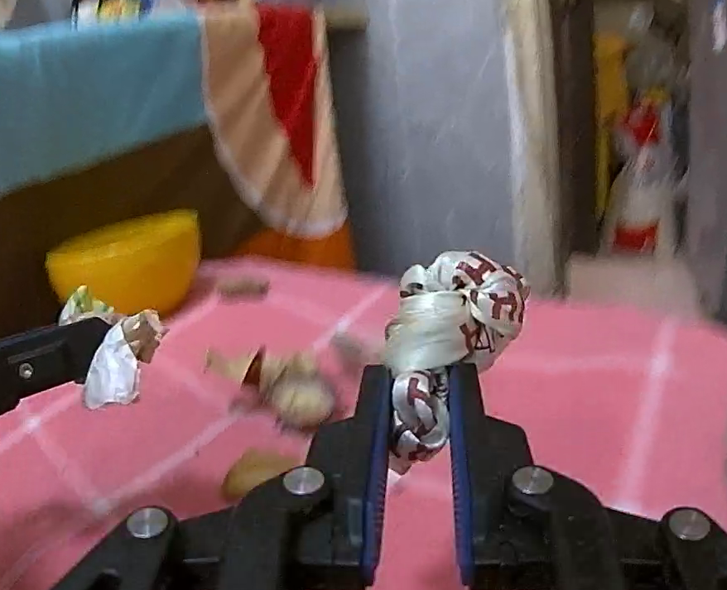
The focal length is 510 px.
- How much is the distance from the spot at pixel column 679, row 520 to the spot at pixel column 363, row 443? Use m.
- 0.056 m.
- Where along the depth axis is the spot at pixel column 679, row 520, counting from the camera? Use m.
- 0.062 m.
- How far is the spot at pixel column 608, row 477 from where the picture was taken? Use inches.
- 6.9 in.
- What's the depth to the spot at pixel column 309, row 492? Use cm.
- 7.7 cm.
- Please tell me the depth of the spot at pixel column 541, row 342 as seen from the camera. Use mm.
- 291 mm.
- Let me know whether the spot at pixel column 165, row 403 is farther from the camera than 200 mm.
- Yes.
